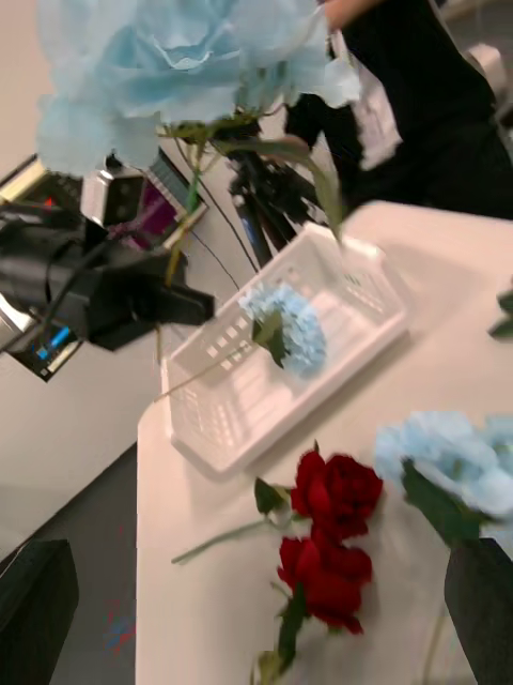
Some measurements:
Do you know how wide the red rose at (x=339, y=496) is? I'd put it at 79 millimeters.
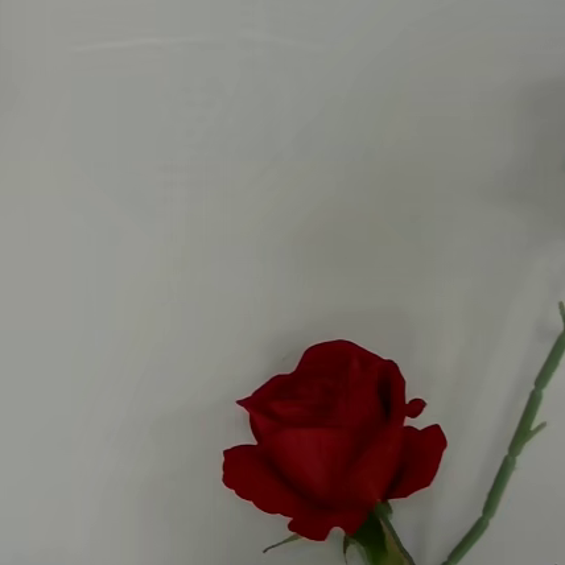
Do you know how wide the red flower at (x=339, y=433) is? I'd put it at 74 millimeters.
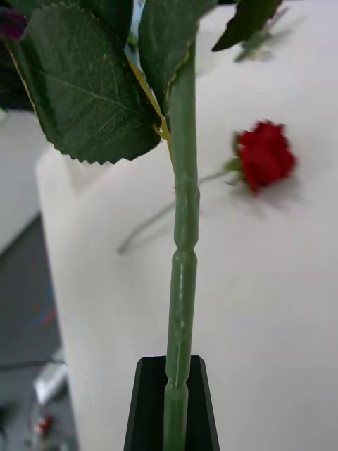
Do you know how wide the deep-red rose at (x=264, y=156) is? I'd put it at 55 millimeters.
